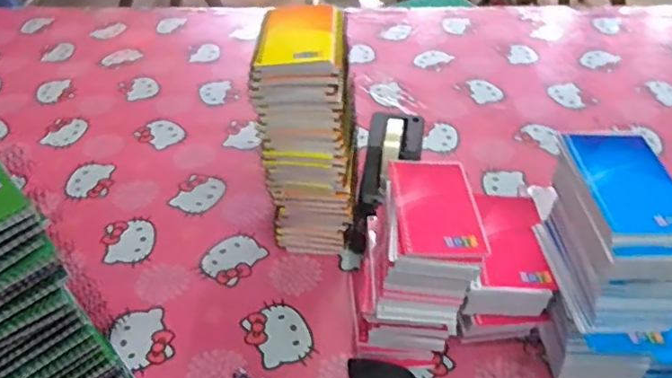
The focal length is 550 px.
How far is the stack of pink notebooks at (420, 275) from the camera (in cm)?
61.7
